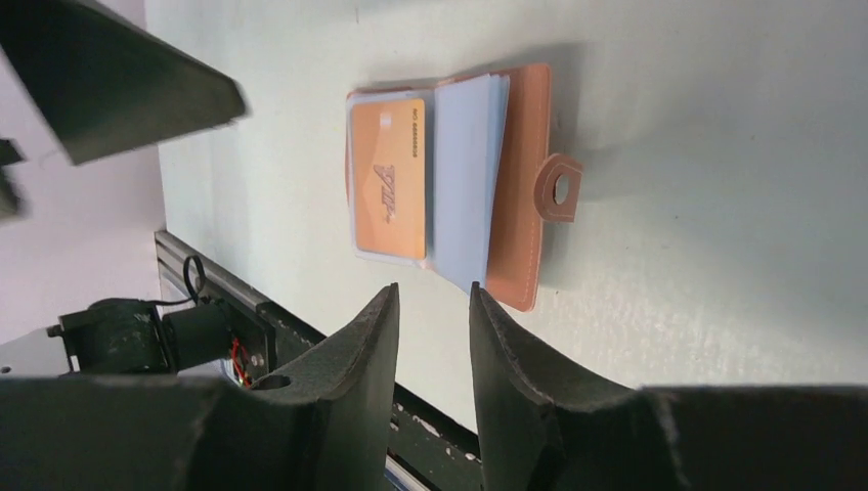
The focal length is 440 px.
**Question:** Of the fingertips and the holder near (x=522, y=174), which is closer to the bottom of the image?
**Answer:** the fingertips

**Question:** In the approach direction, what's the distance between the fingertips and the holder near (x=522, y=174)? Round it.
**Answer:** 0.06 m

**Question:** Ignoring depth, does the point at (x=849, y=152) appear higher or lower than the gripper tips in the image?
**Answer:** higher

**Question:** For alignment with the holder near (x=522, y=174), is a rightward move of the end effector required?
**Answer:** yep

